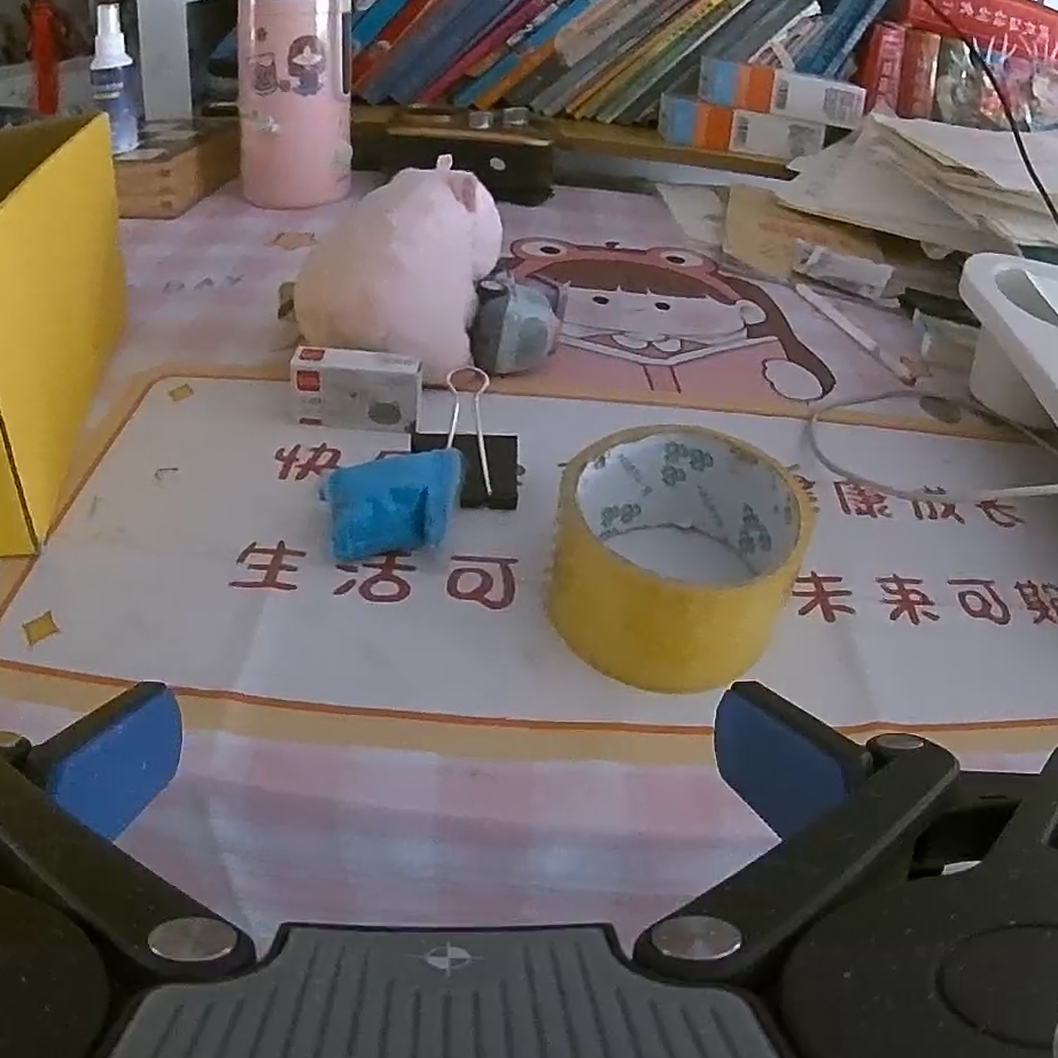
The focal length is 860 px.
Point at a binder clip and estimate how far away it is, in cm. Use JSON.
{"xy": [489, 461], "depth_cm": 32.4}
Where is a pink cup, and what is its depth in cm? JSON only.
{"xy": [292, 37], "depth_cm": 53.9}
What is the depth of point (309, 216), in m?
0.598
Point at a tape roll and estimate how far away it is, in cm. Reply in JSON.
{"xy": [681, 528], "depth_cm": 32.0}
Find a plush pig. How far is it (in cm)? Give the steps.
Location: (388, 280)
Opposite edges: (326, 234), (475, 282)
Apparent size = √((475 - 326)² + (282 - 234)²) = 157 px
Actual size ≈ 7.0 cm
Distance = focal length × actual size / apparent size = 860 × 7.0 / 157 = 38.3 cm
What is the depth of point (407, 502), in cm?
29.1
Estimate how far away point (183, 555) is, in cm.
29.6
